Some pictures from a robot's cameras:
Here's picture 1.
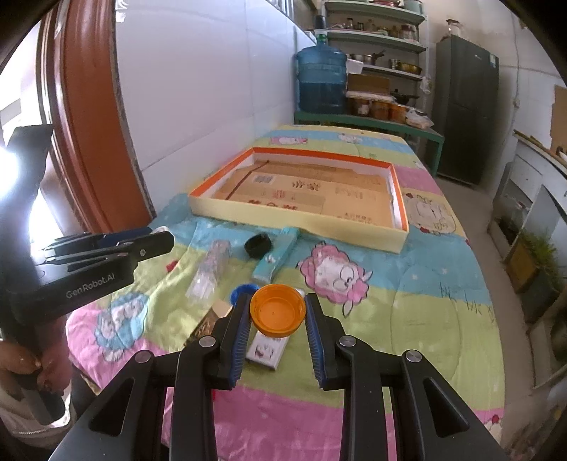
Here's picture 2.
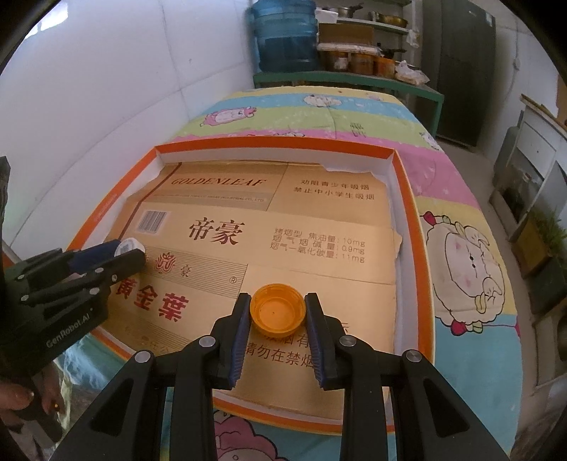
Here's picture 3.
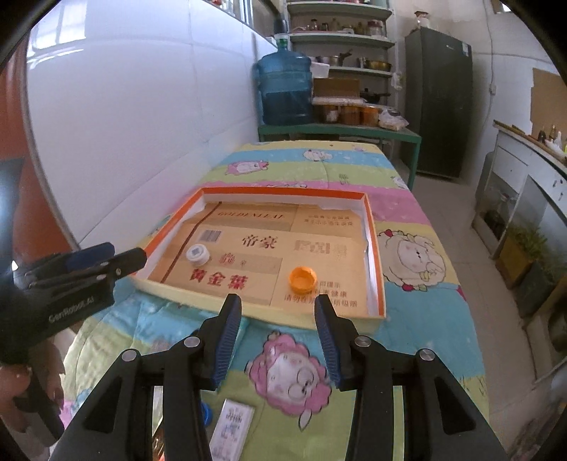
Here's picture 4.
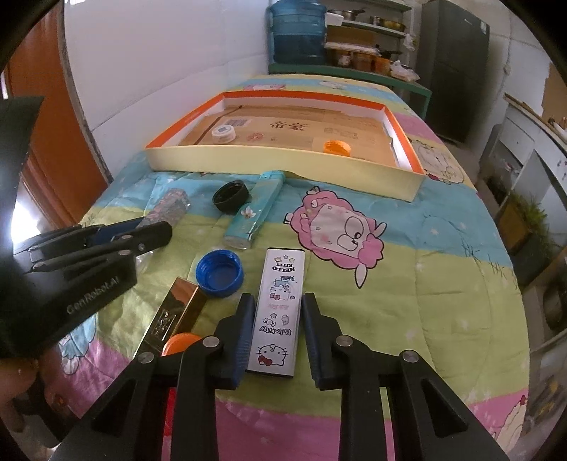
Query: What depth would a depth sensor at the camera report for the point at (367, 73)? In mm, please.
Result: 725
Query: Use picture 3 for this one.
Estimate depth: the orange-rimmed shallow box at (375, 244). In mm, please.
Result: 239
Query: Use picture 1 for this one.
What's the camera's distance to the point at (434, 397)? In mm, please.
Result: 43
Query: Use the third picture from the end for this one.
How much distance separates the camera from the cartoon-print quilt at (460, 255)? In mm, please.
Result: 139
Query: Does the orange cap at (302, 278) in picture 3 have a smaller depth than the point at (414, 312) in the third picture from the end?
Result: no
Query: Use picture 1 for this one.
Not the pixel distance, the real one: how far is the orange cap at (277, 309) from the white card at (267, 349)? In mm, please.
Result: 64
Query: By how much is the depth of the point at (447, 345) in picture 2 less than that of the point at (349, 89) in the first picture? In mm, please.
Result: 828
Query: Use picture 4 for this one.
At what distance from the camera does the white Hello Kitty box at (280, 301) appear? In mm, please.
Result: 115
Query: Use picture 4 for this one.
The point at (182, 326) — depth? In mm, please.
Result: 108
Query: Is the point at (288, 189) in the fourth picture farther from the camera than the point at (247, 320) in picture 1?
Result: yes
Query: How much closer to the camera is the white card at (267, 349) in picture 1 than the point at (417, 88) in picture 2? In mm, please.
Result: 422
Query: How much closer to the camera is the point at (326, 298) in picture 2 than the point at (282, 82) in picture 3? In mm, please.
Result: 706
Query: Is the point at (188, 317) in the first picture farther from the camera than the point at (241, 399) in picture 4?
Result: yes
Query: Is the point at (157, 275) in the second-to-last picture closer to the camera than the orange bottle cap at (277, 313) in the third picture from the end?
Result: no
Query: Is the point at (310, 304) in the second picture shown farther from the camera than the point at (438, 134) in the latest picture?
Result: no
